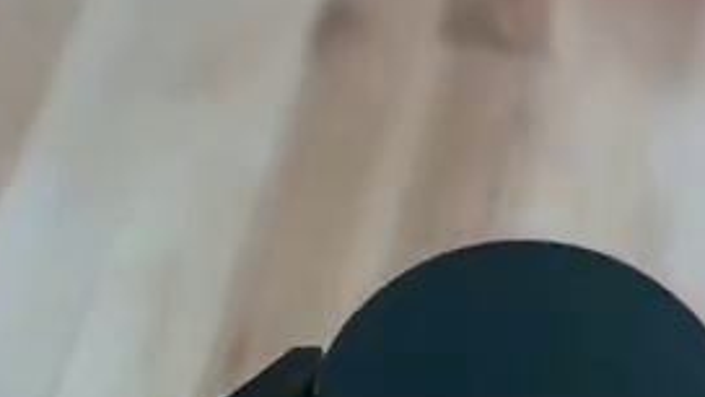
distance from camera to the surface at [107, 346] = 10.5 inches
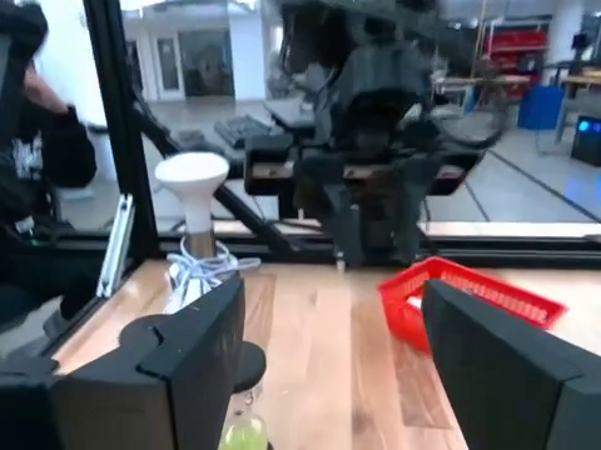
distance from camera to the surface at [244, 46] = 174.6 inches
